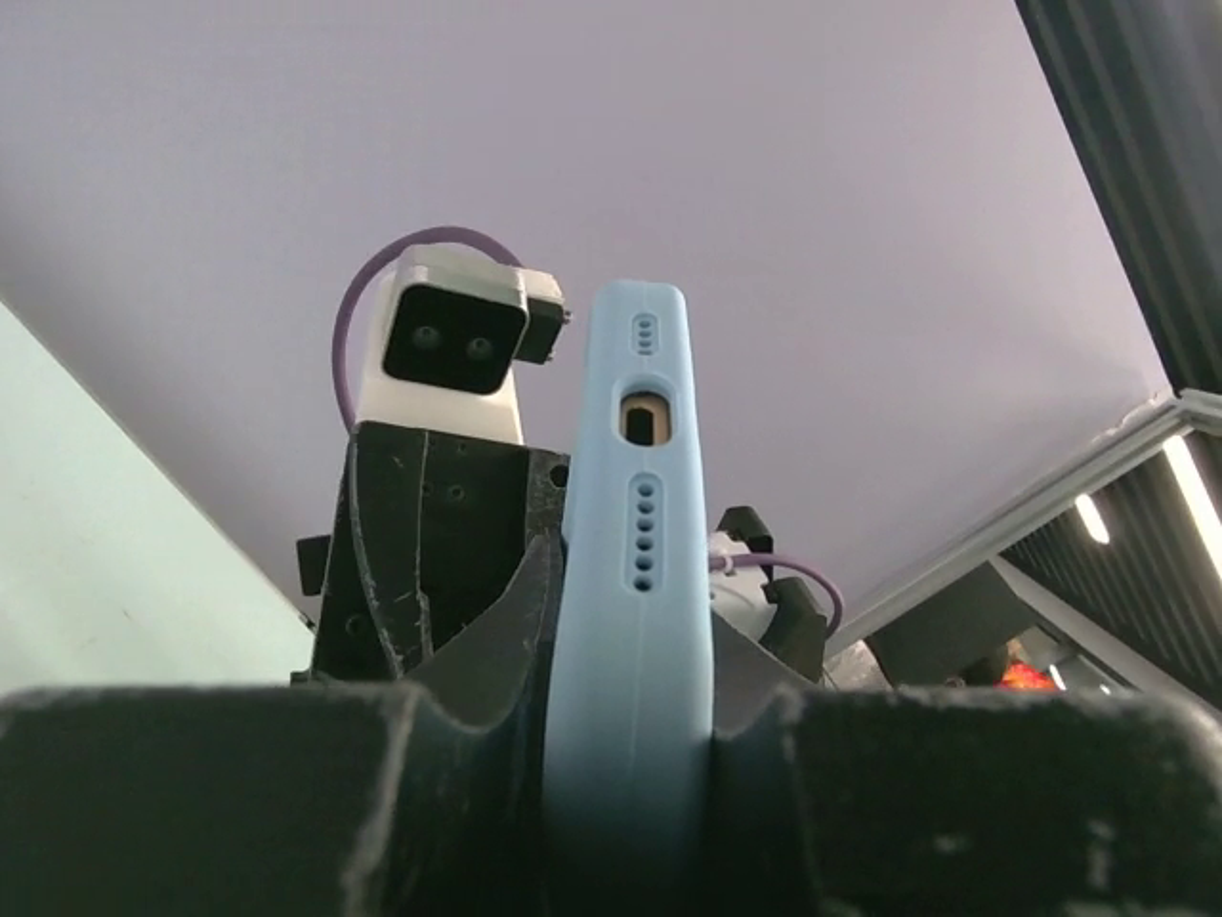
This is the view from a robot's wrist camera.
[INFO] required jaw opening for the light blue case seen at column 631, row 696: 1.5 cm.
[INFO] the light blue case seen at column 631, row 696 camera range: 6.7 cm.
